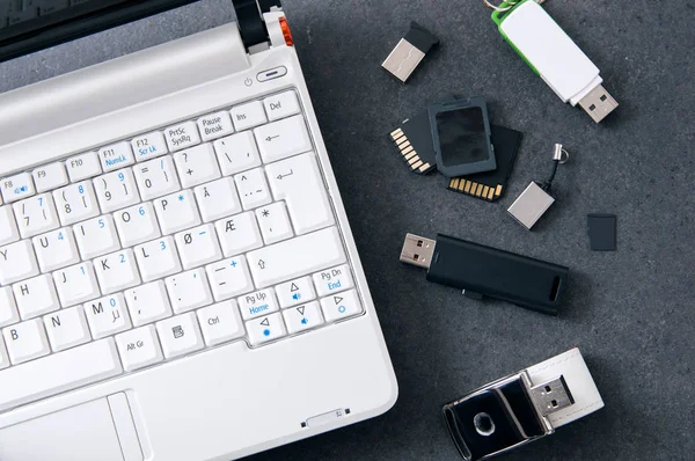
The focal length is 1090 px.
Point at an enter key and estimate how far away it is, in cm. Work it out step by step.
Location: (301, 192)
Opposite edges: (286, 159), (319, 228)
Apparent size = √((319 - 286)² + (228 - 159)²) = 76 px
True size ≈ 3.1 cm
Distance from the camera = focal length × true size / apparent size = 1090 × 3.1 / 76 = 44.5 cm
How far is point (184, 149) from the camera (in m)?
0.440
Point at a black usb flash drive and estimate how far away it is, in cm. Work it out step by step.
Location: (488, 271)
Opposite edges: (403, 248), (562, 291)
Apparent size = √((562 - 403)² + (291 - 248)²) = 165 px
True size ≈ 7.1 cm
Distance from the camera = focal length × true size / apparent size = 1090 × 7.1 / 165 = 46.9 cm
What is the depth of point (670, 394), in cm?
47.0
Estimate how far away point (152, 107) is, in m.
0.443
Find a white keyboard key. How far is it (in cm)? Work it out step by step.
Location: (295, 257)
Opposite edges: (251, 271), (342, 242)
Apparent size = √((342 - 251)² + (271 - 242)²) = 96 px
True size ≈ 3.8 cm
Distance from the camera = focal length × true size / apparent size = 1090 × 3.8 / 96 = 43.1 cm
